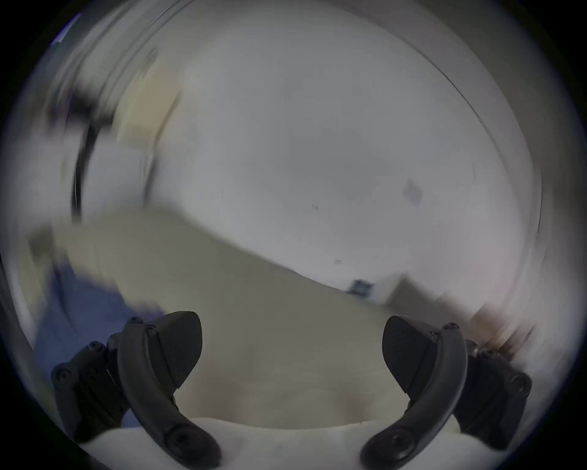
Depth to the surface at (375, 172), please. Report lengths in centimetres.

Maybe 111.2 cm.

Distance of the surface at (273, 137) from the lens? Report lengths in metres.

It's about 1.054 m away.

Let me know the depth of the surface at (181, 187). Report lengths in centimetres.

It's roughly 109.8 cm from the lens.

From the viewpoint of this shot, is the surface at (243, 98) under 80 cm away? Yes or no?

no

